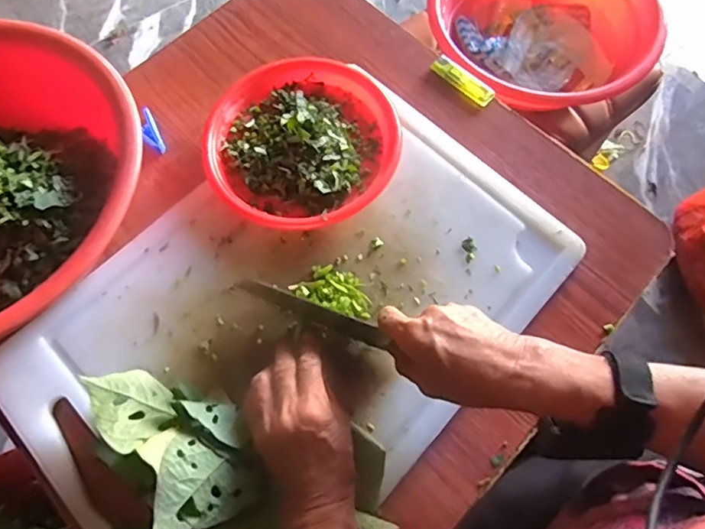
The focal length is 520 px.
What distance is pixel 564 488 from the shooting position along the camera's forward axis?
16.71 inches

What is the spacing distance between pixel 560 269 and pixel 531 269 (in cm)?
2.9

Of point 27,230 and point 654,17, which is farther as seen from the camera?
point 654,17

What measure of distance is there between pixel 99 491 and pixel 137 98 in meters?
0.407

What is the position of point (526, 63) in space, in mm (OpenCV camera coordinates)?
(261, -302, 749)

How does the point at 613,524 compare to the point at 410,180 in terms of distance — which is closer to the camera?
the point at 613,524

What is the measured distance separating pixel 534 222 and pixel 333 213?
212 millimetres

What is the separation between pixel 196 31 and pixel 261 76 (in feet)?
0.436

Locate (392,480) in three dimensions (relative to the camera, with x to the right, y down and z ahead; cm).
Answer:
(3.5, 18.1, 47.0)

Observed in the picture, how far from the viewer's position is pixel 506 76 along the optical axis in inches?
29.12

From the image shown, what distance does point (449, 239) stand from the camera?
534mm

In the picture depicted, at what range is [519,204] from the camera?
54.9cm

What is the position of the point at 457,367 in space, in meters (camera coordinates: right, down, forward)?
(0.076, 0.072, 0.385)

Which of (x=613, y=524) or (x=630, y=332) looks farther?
(x=630, y=332)

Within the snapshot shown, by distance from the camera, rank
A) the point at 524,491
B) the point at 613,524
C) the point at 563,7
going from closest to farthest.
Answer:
the point at 613,524 → the point at 524,491 → the point at 563,7

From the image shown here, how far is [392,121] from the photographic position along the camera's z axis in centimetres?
55.4

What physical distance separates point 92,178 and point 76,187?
21mm

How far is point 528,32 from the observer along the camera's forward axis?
75.1 cm

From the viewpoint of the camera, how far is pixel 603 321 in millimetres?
530

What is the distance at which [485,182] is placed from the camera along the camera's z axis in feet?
1.822

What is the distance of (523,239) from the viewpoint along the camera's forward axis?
0.540 metres

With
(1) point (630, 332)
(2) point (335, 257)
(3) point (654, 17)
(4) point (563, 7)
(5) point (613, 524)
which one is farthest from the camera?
(1) point (630, 332)

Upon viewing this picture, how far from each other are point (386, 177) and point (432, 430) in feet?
0.788
